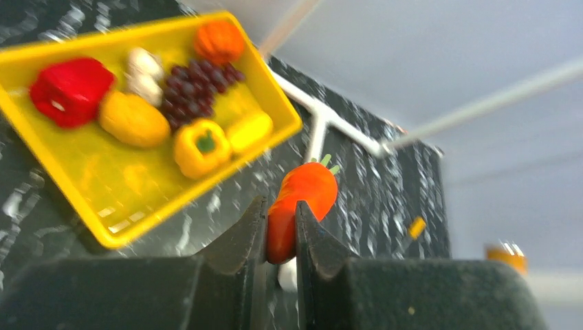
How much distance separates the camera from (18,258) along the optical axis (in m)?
0.322

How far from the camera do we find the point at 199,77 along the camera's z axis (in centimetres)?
46.3

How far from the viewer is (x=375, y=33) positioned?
1.967 ft

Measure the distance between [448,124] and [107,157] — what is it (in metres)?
0.612

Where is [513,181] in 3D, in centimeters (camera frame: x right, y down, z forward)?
(63.4, 3.7, 81.9)

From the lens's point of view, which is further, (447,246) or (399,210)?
(447,246)

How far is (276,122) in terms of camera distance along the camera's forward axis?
574 millimetres

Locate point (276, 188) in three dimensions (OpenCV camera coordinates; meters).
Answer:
(-0.019, 0.039, 0.556)

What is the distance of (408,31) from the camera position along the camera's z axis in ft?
1.930

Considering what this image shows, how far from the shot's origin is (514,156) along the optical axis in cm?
83.5

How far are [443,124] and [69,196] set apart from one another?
640 millimetres

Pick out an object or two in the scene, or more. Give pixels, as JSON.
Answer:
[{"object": "carrot", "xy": [306, 192]}]

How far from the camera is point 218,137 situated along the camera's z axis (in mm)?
420

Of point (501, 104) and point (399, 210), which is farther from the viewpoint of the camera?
point (399, 210)

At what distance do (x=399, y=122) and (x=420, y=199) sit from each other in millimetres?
230

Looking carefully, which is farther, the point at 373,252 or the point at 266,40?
the point at 373,252

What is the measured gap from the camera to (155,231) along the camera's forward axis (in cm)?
41.2

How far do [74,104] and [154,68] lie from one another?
0.131 metres
